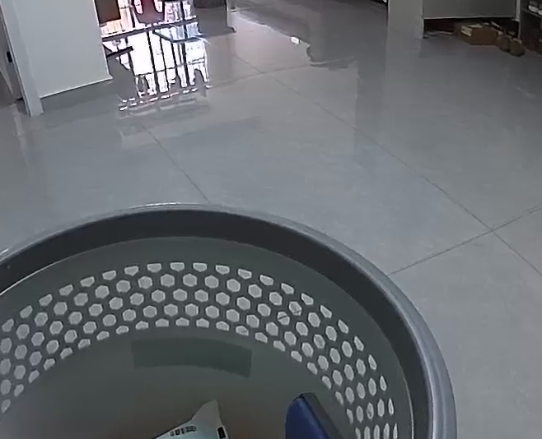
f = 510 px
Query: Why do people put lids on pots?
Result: A lid traps heat and steam, so food cooks faster.
Query: Is distance camera to pixel (317,72) smaller than 6ft?
Result: no
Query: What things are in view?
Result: Perforated basket, tiled floor, white walls, dark blue object, pale wrapper-like item, boxes
Query: Find which of pixel (474,177) and pixel (385,44) lies farther from the camera.
Result: Pixel (385,44) is the more distant one.
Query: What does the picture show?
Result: A grey basket with rows of holes stands on a shiny tiled floor, with a dark blue object and a pale printed item at the bottom edge.
Query: Quick one: depth of pixel (167,230) in feet? Roughly is fine.
Result: Around 1ft.
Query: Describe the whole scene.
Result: A large grey basket with a perforated side fills the lower part of the view, in a room with a glossy pale tiled floor. Bright light reflects off the floor near some furniture at the top left. Brown boxes or similar items sit by the wall at the top right.
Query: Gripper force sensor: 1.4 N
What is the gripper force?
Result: 1.4 N
Query: Where along the depth axis is the grey perforated basket at pixel (175,249), counting from the camera in feet? Roughly is fine.
Result: The depth is 1ft.
